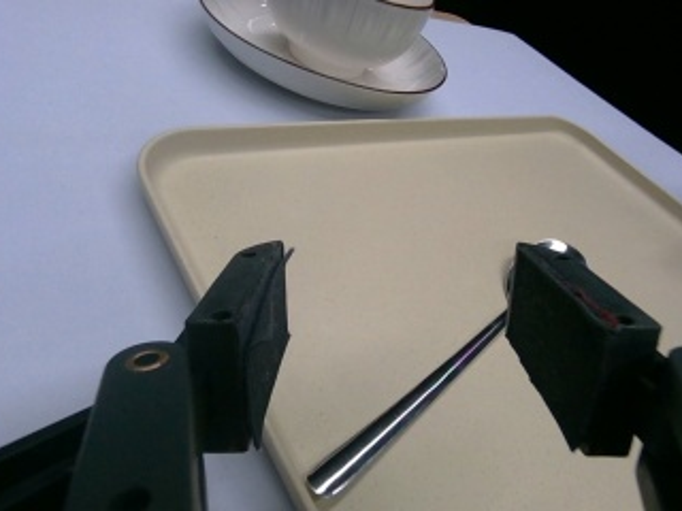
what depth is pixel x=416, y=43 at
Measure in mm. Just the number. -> 375
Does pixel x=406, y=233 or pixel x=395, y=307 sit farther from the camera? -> pixel x=406, y=233
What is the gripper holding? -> Nothing, its jaws are open
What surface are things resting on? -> A pale, bluish-white tabletop
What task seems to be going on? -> The gripper seems to be about to pick up a metal spoon from a beige tray, or to have just put it down.
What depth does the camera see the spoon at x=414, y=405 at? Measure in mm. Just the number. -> 170
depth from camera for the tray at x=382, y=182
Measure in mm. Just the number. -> 264
